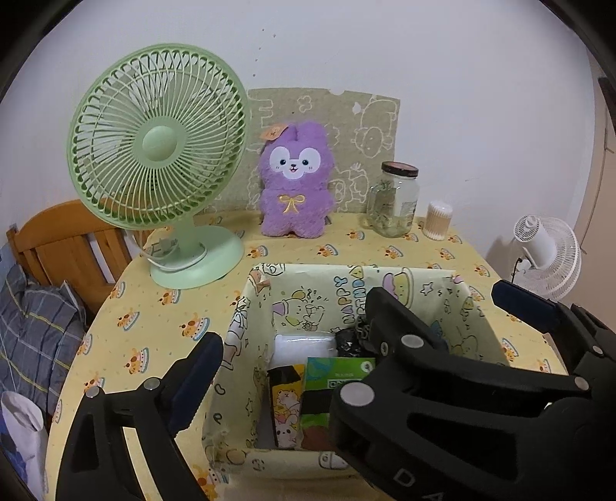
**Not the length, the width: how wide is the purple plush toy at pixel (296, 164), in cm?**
I'd estimate 12.0 centimetres.

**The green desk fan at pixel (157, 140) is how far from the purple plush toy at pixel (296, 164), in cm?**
I'd say 26.1 centimetres.

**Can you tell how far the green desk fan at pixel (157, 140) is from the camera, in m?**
It's 0.164 metres away.

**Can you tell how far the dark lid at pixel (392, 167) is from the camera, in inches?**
Maybe 15.0 inches.

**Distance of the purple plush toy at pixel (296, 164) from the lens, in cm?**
It's roughly 38.7 centimetres from the lens.

